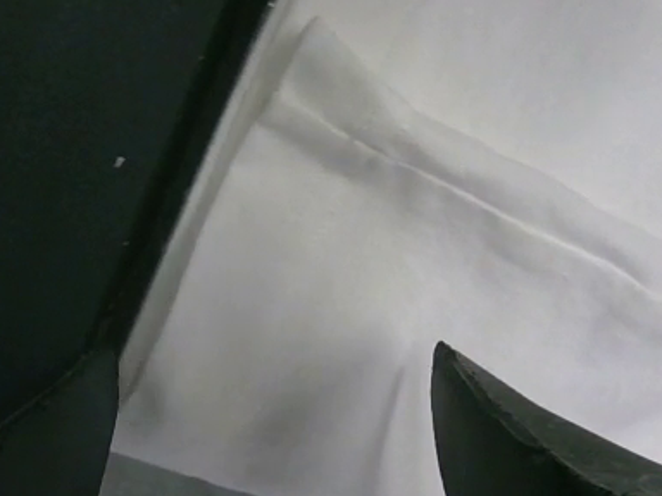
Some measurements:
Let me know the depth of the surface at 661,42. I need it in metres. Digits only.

0.162

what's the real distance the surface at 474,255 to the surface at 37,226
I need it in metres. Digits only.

0.101

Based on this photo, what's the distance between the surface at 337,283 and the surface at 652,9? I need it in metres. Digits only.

0.095

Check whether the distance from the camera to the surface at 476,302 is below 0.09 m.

No

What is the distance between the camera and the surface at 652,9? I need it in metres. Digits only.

0.159

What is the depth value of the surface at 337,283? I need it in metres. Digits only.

0.159

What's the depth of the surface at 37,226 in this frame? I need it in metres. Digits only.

0.145

